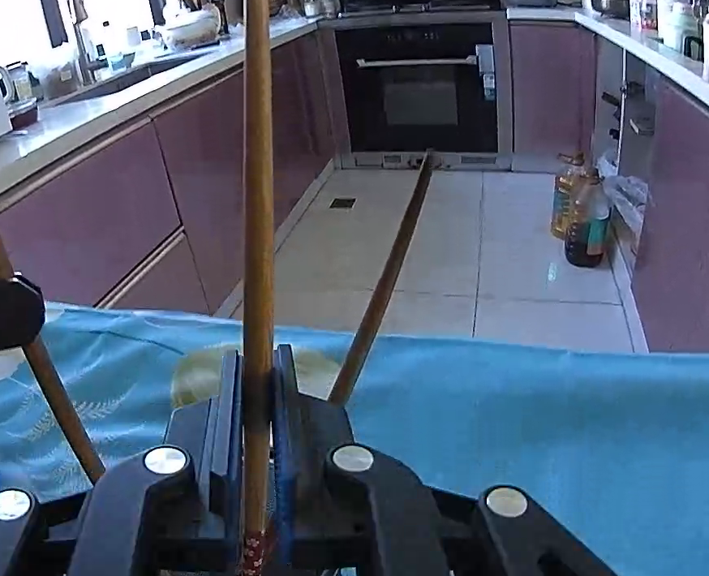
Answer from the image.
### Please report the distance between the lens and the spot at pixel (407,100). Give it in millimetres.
Approximately 2263 millimetres

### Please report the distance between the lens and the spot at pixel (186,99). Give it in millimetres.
Approximately 1218 millimetres

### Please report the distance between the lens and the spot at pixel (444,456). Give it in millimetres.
Approximately 295 millimetres

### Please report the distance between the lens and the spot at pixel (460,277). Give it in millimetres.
Approximately 1711 millimetres

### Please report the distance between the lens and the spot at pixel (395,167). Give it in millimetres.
Approximately 2485 millimetres

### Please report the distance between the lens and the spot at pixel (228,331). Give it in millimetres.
Approximately 390 millimetres

